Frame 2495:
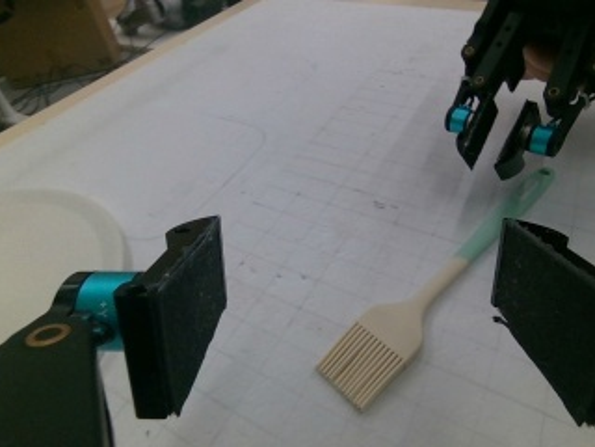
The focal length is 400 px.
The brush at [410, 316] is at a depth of 19.8 centimetres.
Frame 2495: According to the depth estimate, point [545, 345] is 8.0 centimetres from the camera.
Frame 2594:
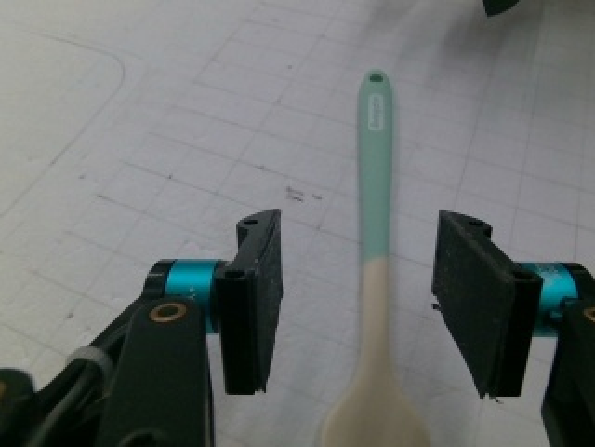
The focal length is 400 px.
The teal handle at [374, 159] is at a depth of 17.6 centimetres.
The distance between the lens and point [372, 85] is 20.2 centimetres.
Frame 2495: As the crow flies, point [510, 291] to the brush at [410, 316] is 10.7 centimetres.
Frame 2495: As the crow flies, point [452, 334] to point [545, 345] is 11.5 centimetres.
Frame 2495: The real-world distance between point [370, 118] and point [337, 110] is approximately 3.2 centimetres.
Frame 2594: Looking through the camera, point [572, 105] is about 18.8 centimetres away.
